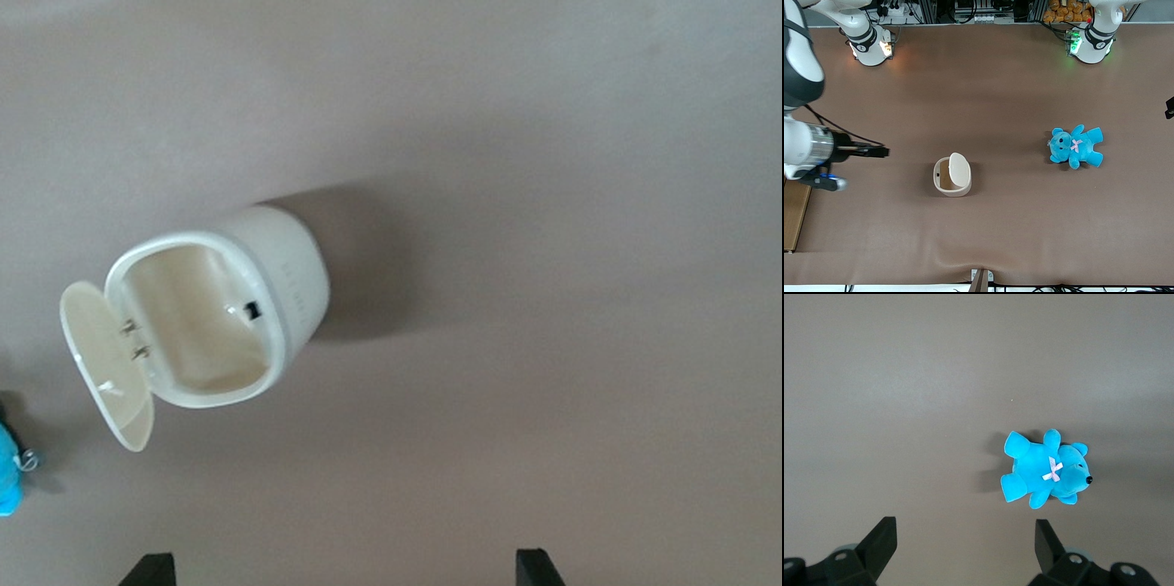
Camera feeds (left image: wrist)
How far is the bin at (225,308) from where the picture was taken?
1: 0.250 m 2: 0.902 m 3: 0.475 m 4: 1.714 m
3
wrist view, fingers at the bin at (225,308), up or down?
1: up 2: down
1
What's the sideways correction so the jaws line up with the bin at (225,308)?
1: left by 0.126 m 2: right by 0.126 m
1
